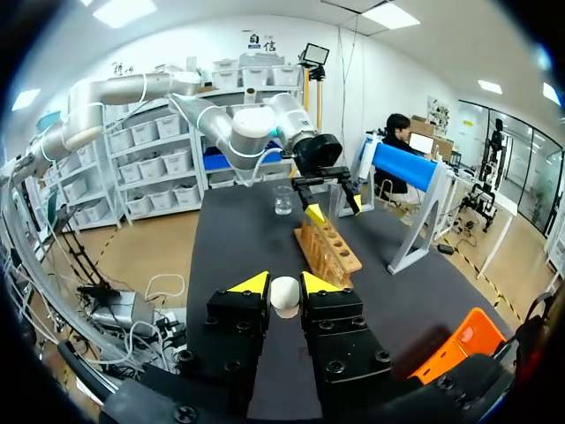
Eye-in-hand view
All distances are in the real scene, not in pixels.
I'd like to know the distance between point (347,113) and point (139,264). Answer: roughly 333.6 centimetres
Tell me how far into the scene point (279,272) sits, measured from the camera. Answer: 42.1 centimetres, roughly.
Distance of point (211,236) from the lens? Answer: It's about 54.0 centimetres away.
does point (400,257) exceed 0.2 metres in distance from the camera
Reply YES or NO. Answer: YES
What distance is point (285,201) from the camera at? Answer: 62.6 centimetres or so.
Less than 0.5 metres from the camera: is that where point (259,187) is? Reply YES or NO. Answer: NO
